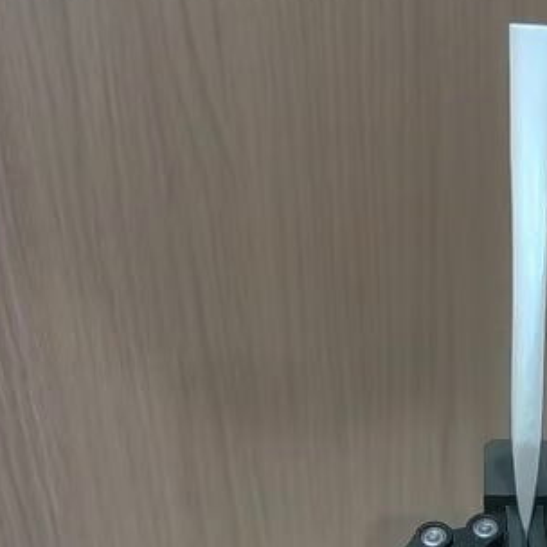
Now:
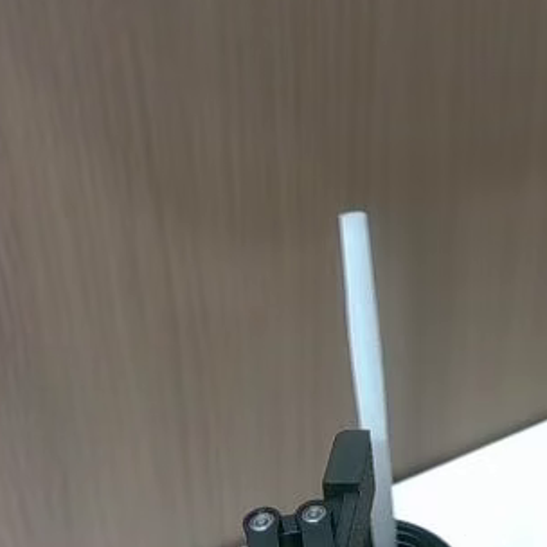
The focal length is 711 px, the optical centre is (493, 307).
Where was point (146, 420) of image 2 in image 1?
out of view
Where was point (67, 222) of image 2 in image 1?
[121, 445]
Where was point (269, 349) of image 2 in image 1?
[336, 541]
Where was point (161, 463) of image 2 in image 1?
out of view
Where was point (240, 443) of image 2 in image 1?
out of view
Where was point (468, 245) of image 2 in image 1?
hidden
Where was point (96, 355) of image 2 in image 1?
out of view
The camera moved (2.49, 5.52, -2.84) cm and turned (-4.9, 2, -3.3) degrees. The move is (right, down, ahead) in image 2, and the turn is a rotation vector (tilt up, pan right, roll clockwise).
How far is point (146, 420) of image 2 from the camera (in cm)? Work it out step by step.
In image 1: out of view, so can't triangulate
Depth by eye: about 33.6 cm
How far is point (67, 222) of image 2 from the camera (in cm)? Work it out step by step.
In image 1: (121, 445)
Lens distortion: small
With the camera's turn undone = (121, 445) rotated by (4.9, -2, 3.3) degrees = (88, 362)
Shift in y = 362 - 222 = 140 px
Pixels from centre = 362 - 307 = 55 px
Depth = (focal length * move down - pixels from centre * move ahead) / shift = (711 * 5.52 - 55 * (-2.84)) / 140 = (3924.72 - (-156.2)) / 140 = 4080.92 / 140 = 29.1 cm
